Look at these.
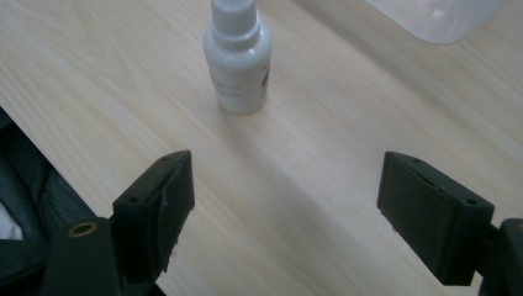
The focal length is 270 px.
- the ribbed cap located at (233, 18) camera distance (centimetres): 9.7
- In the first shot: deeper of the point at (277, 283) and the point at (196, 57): point at (196, 57)
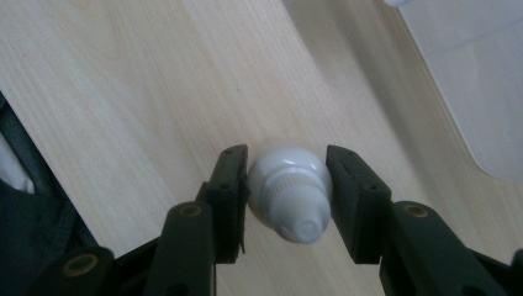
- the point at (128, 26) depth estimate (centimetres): 14.6
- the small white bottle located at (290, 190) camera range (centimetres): 7.8
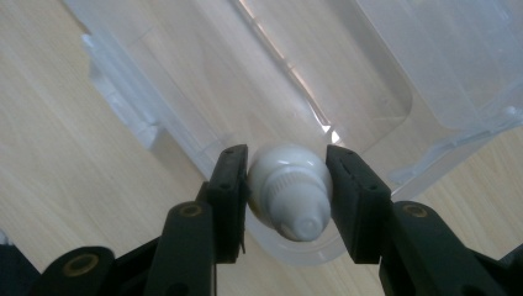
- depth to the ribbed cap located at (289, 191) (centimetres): 7.8
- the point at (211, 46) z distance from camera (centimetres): 24.6
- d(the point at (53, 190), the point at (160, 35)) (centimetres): 17.8
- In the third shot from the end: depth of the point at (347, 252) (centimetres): 14.0
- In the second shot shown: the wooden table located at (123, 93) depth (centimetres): 14.9
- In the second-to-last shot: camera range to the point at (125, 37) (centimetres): 14.6
